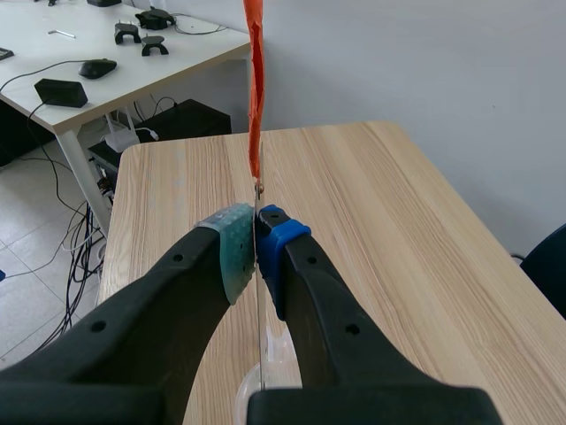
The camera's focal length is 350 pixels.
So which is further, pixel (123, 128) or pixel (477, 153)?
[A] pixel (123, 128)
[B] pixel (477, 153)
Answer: [A] pixel (123, 128)
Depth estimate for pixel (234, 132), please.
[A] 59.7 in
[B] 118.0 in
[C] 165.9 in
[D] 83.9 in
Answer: [A] 59.7 in
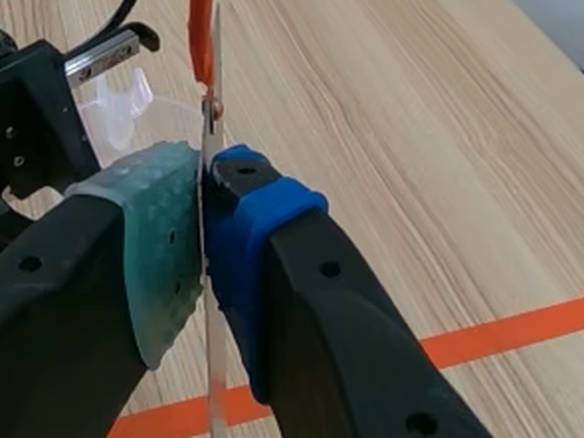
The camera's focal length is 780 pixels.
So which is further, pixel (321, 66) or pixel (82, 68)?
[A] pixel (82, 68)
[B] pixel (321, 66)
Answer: [B] pixel (321, 66)
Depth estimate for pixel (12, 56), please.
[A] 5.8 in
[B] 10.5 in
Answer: [B] 10.5 in
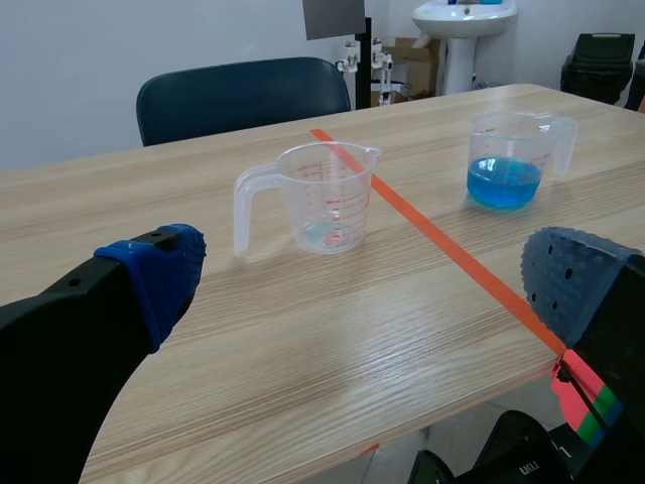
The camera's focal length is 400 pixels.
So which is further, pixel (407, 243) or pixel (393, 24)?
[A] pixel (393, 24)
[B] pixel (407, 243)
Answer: [A] pixel (393, 24)
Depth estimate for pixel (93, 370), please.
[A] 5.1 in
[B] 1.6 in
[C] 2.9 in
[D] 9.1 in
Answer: [C] 2.9 in
